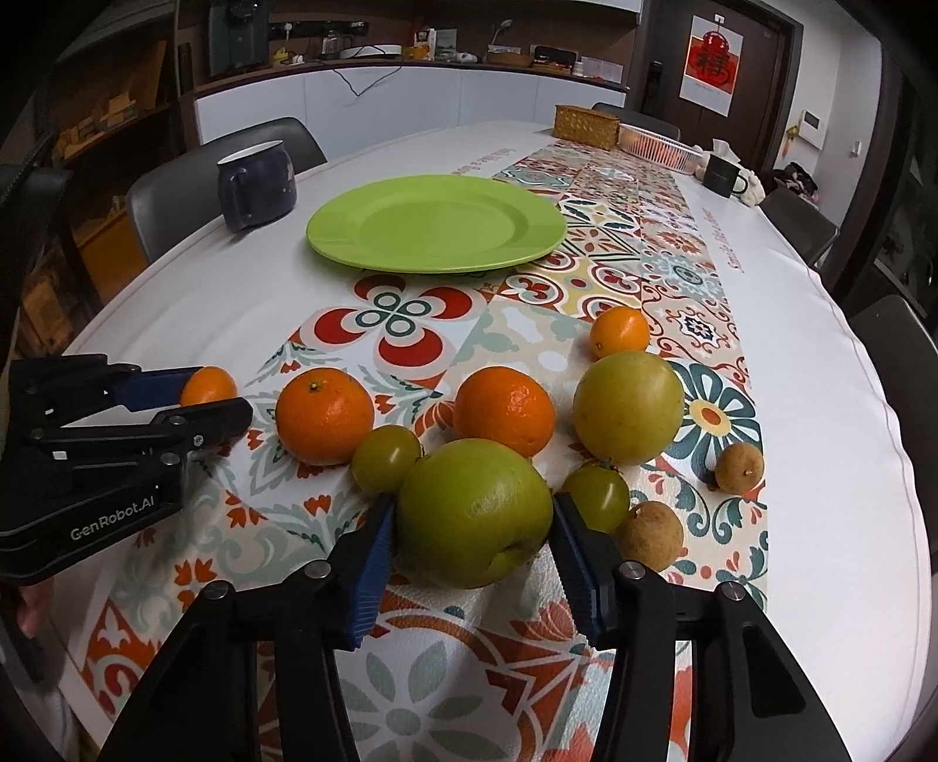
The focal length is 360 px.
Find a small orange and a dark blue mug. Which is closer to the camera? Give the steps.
Small orange: at (503, 405), depth ≈ 12.8 cm
Dark blue mug: at (255, 178), depth ≈ 26.0 cm
Comparison: 12.8 < 26.0
Closer to the camera: small orange
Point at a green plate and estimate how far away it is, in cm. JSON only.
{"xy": [425, 223], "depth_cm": 28.7}
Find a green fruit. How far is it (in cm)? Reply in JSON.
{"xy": [473, 506], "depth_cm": 9.2}
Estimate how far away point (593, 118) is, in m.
0.652
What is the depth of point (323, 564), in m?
0.074
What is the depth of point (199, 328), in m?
0.199
